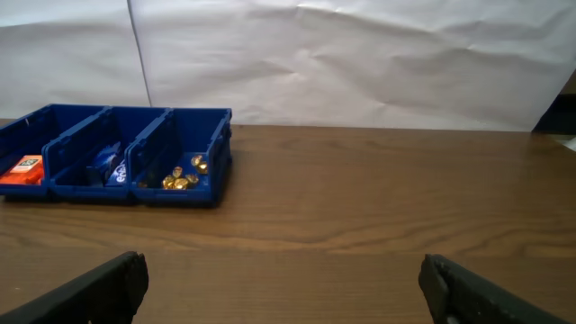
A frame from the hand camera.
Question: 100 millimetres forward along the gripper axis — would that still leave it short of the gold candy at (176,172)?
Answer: Yes

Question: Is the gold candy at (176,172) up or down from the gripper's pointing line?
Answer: Down

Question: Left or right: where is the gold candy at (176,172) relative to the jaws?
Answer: Left

